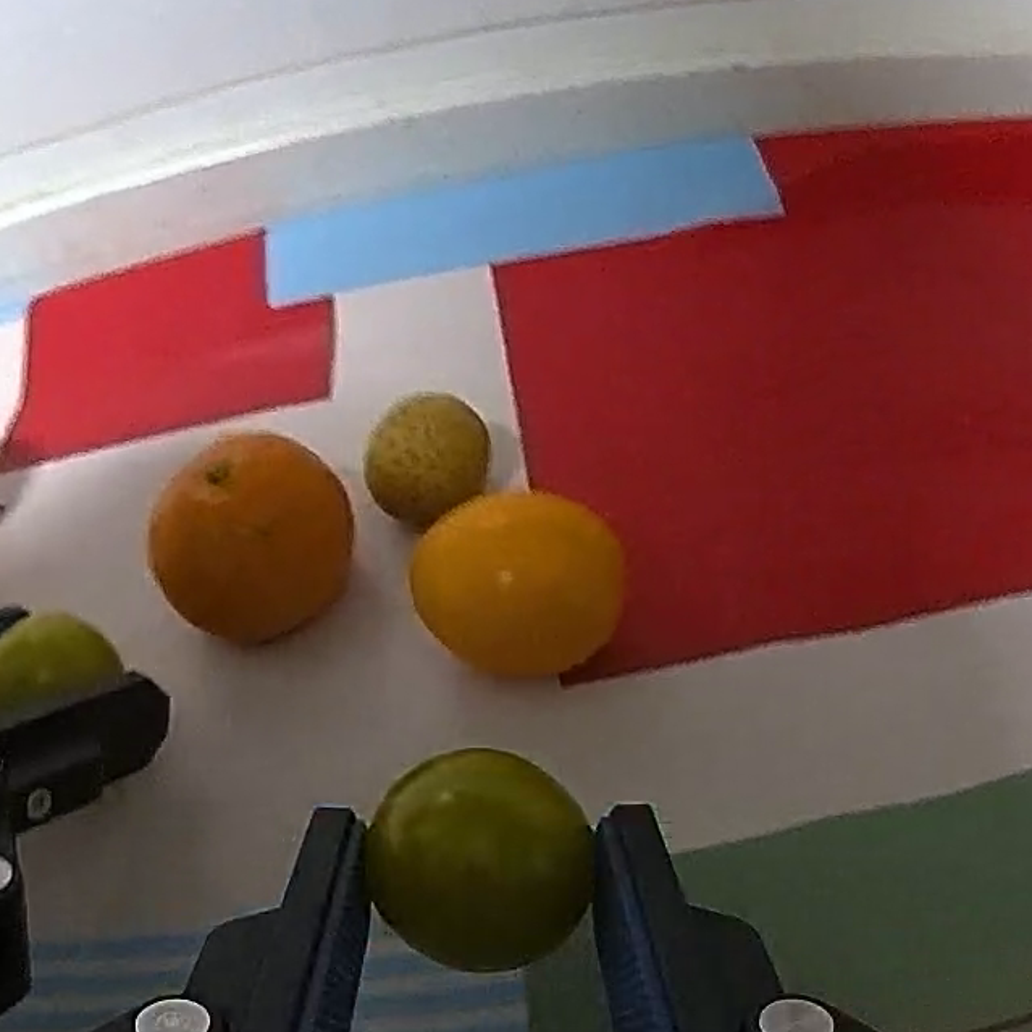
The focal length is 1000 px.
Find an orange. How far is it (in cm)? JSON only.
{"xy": [254, 530], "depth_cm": 18.1}
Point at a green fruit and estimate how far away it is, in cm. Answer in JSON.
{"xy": [478, 851], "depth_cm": 10.8}
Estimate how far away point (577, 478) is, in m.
0.217
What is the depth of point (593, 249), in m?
0.277
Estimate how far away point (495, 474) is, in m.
0.224
